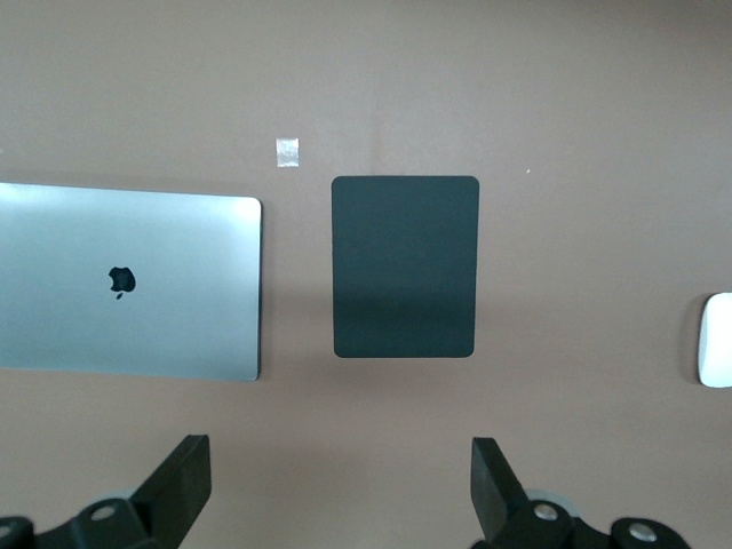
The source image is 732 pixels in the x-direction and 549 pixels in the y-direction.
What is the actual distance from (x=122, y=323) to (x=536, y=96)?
0.53 m

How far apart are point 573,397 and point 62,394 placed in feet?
2.00

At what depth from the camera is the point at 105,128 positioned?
480 millimetres

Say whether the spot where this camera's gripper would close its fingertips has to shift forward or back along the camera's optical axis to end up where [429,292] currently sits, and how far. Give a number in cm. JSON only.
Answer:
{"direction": "forward", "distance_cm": 34.3}

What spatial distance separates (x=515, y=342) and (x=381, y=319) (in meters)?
0.16

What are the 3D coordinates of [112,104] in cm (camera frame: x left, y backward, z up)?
(27.9, -47.7, 19.0)

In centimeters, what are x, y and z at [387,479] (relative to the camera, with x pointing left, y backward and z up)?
(-2.2, -54.2, -24.6)

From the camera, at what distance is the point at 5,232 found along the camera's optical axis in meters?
0.49

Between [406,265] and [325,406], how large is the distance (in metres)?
0.19

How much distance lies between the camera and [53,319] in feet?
1.65

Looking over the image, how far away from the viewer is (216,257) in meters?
0.49

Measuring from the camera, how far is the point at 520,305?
511 mm

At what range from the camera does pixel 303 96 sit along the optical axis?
1.562 ft

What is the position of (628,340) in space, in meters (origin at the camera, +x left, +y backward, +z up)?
(-0.304, -0.518, -0.071)

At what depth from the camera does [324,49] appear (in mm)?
469

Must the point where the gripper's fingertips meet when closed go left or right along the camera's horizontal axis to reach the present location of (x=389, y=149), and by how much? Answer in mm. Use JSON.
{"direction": "right", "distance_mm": 32}

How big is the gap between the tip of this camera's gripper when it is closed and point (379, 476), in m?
0.42

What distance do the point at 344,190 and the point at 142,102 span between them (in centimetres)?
23.9

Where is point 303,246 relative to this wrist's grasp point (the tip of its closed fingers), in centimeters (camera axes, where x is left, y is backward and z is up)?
(6.4, -33.5, 9.9)

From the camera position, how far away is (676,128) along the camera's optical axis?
0.48 m

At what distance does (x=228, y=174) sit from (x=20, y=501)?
1.579 feet

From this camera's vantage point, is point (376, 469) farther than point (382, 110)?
Yes

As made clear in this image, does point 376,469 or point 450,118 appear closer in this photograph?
point 450,118

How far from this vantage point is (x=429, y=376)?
0.52 m
